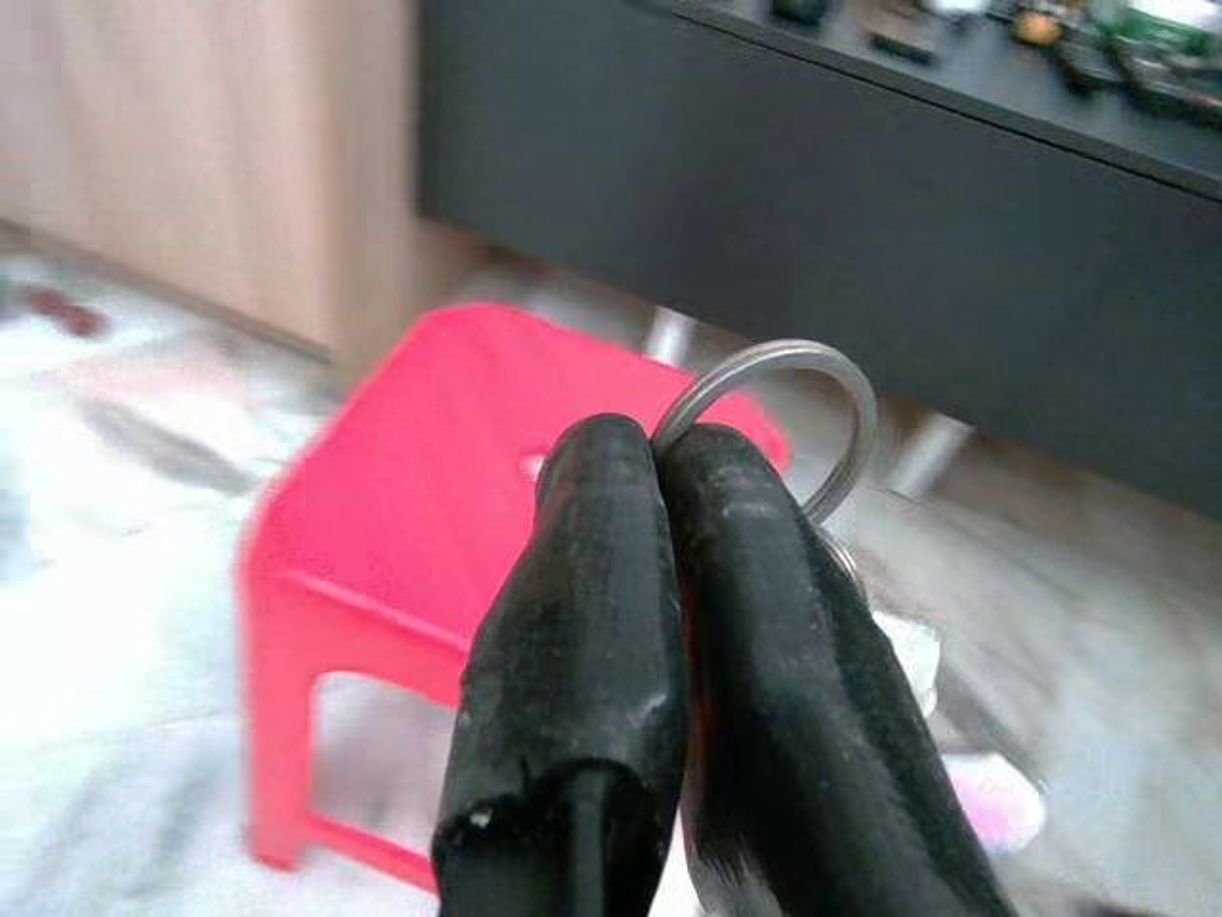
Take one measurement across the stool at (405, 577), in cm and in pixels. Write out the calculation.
Real size ≈ 49.2 cm
Endpoints: (265, 859), (535, 318)
Apparent size = √((535 - 265)² + (859 - 318)²) = 605 px
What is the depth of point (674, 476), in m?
0.09
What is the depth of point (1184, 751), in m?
1.00
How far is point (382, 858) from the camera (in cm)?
61.2
